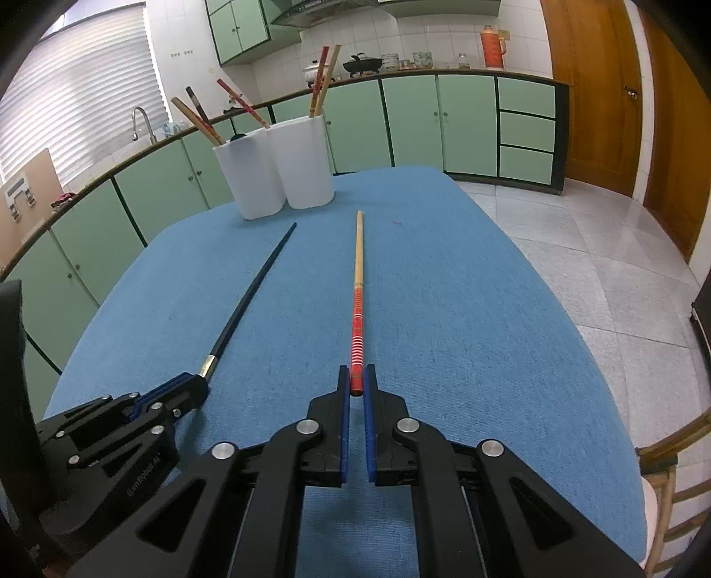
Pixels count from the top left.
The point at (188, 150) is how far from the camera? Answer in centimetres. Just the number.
121.4
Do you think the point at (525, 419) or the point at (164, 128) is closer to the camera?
point at (525, 419)
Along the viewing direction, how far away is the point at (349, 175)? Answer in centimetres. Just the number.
43.5
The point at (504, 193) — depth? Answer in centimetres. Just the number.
141.5
